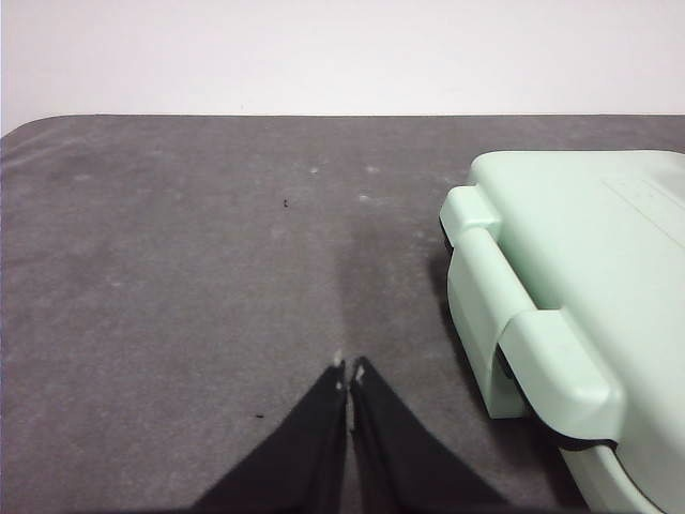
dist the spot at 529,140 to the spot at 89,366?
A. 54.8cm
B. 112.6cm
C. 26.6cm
A
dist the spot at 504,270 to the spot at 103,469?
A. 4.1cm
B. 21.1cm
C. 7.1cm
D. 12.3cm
B
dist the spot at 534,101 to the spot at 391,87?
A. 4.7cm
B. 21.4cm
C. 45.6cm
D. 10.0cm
B
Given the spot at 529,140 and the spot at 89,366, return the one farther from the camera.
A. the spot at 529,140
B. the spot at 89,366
A
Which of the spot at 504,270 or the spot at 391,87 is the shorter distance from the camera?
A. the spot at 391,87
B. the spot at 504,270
B
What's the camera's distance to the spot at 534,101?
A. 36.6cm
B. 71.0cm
B
